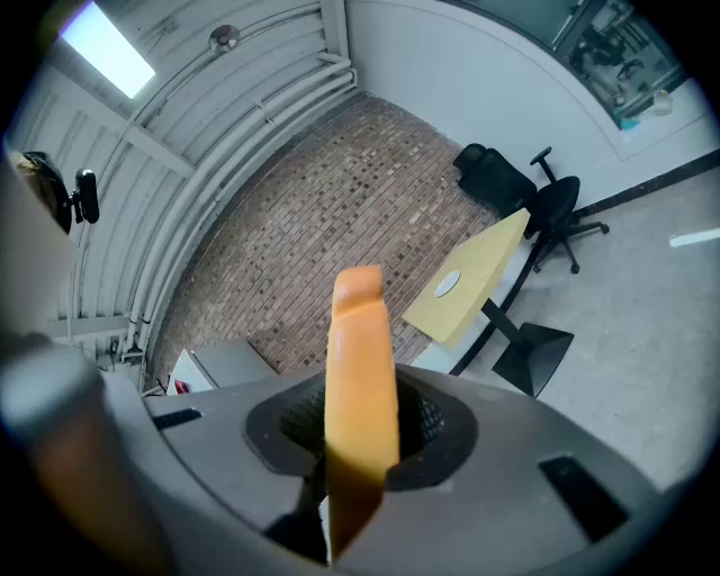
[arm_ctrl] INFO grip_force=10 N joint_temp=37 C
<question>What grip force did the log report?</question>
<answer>10 N</answer>
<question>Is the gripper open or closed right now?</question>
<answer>It's closed around an orange object.</answer>
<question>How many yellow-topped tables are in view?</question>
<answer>Just one</answer>
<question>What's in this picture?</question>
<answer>A fisheye wrist view of a gripper holding a long orange object, with a yellow table, a black office chair, a brick wall and a window to another room behind it.</answer>
<question>the depth at the spot located at x=360, y=361? No need to be exact. Use a full sentence.</question>
<answer>Looking through the camera, the spot located at x=360, y=361 is about 8 cm away.</answer>
